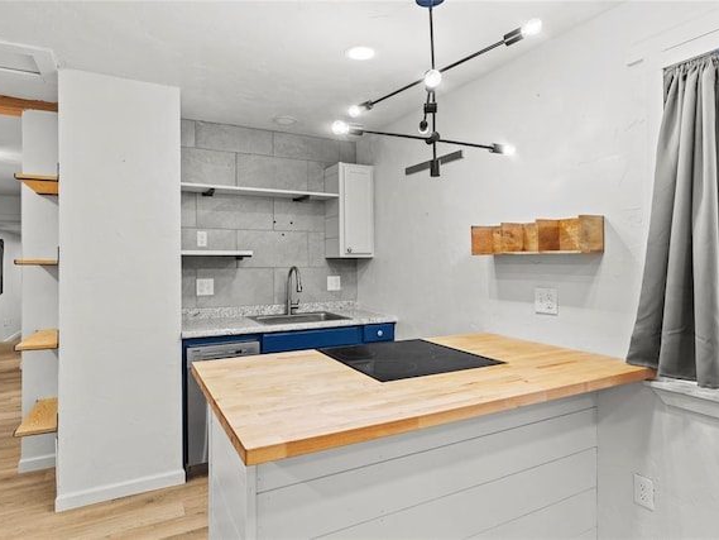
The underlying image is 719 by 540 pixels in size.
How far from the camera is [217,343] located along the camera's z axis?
2.88 metres

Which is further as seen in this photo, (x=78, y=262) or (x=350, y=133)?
(x=78, y=262)

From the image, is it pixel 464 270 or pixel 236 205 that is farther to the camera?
pixel 236 205

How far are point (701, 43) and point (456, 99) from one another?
137cm

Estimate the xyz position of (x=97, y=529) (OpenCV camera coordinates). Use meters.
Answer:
(-1.35, 1.33, 2.29)

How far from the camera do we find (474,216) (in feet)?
9.04

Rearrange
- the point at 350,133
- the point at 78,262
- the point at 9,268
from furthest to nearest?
1. the point at 9,268
2. the point at 78,262
3. the point at 350,133

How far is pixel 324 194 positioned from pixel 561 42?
1.94 m

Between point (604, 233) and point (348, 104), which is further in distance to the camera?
point (348, 104)

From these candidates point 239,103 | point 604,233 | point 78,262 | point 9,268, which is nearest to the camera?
point 604,233

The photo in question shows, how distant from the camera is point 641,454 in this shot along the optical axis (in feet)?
6.17

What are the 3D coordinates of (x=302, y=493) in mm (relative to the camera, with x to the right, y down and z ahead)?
(-171, 669, 1347)

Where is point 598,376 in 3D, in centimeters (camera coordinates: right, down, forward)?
(88, 39, 169)

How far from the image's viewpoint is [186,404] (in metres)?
2.82

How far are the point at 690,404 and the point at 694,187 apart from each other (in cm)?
79

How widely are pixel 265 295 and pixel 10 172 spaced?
396cm

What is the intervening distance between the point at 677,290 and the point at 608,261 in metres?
0.36

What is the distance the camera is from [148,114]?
265 cm

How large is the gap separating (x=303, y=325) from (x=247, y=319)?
1.78 feet

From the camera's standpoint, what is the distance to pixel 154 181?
8.74ft

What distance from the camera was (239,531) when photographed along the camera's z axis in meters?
1.36

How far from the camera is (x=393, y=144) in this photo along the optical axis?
3.53 meters

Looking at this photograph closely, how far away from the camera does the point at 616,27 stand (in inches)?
78.3
